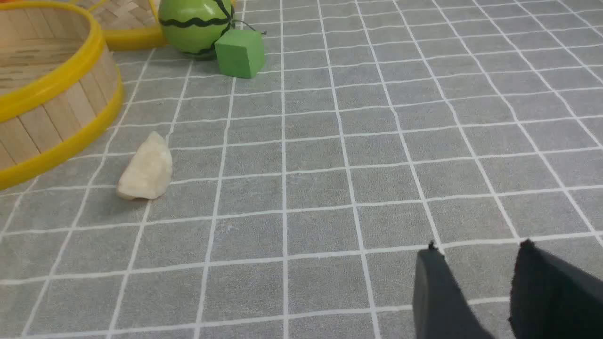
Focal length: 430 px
The breadth of the cream dumpling at <143, 170> is about thirty-two millimetres.
By my estimate, the steamer at <57, 99> is three hundred twenty-nine millimetres from the camera.
The Euclidean distance from the cream dumpling at <143, 170> to the steamer at <57, 99> measures ninety-five millimetres.
The camera depth at the cream dumpling at <143, 170> is three hundred seven millimetres.
